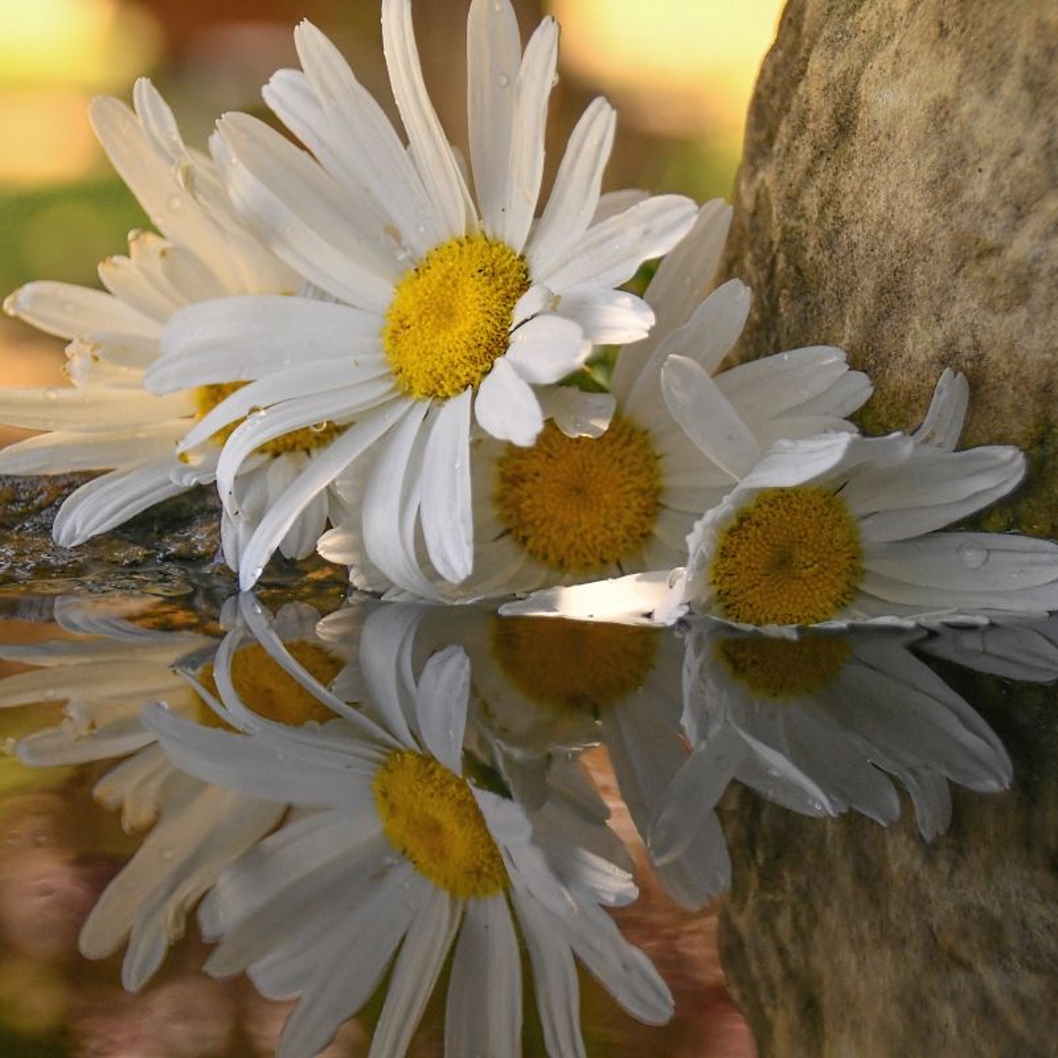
| est. length of the white daisy petal at pixel (255, 340) (cm) | 3 |
| width of the yellow pollen disc at pixel (579, 497) in scene (cm) | 2 |
| required jaw opening for the white daisy petal at pixel (255, 340) (cm) | 1 |
| the white daisy petal at pixel (255, 340) camera distance (cm) | 24 |
